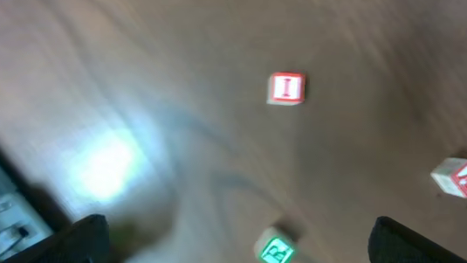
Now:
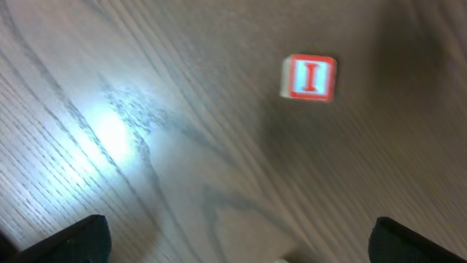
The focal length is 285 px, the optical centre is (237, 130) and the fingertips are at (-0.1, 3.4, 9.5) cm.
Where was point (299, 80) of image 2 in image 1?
[279, 89]
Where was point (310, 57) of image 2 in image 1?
[286, 74]
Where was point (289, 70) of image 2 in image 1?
[272, 83]
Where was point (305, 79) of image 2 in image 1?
[283, 89]
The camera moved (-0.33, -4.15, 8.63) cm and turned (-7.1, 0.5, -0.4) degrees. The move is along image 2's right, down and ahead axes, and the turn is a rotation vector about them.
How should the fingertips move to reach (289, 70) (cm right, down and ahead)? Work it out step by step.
In image 1: (272, 83)
Lens distortion: small
With the camera's turn undone = (272, 83) rotated by (7.1, -0.5, 0.4) degrees = (271, 46)
Disparity in y = 46 - 70 = -24 px
Pixels from centre = 46 - 130 = -84 px
Depth = (focal length · move down - pixels from centre · move ahead) / disparity = (285 · (-4.15) - (-84) · 8.63) / (-24) = (-1182.75 - (-724.92)) / (-24) = -457.83 / (-24) = 19.1 cm
Right of the camera = (x - centre x) · depth / focal length = (289 - 237) · 19.1 / 285 = 3.5 cm
Down from the camera = (y - centre y) · depth / focal length = (70 - 130) · 19.1 / 285 = -4.0 cm
From the fingertips = (right, down, depth) - fingertips = (3.5, -4.0, 19.1) - (-0.1, 3.4, 9.5) = (3.6, -7.4, 9.6) cm
Would closing now pinch that exact spot? no
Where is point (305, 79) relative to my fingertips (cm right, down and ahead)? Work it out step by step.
In image 1: (283, 89)
Lens distortion: small
With the camera's turn undone = (283, 89) rotated by (7.1, -0.5, 0.4) degrees = (282, 53)
Disparity in y = 53 - 79 = -26 px
Pixels from centre = 53 - 130 = -77 px
Depth = (focal length · move down - pixels from centre · move ahead) / disparity = (285 · (-4.15) - (-77) · 8.63) / (-26) = (-1182.75 - (-664.51)) / (-26) = -518.24 / (-26) = 19.9 cm
Right of the camera = (x - centre x) · depth / focal length = (305 - 237) · 19.9 / 285 = 4.7 cm
Down from the camera = (y - centre y) · depth / focal length = (79 - 130) · 19.9 / 285 = -3.6 cm
From the fingertips = (right, down, depth) - fingertips = (4.7, -3.6, 19.9) - (-0.1, 3.4, 9.5) = (4.8, -7.0, 10.4) cm
Would closing now pinch that exact spot? no
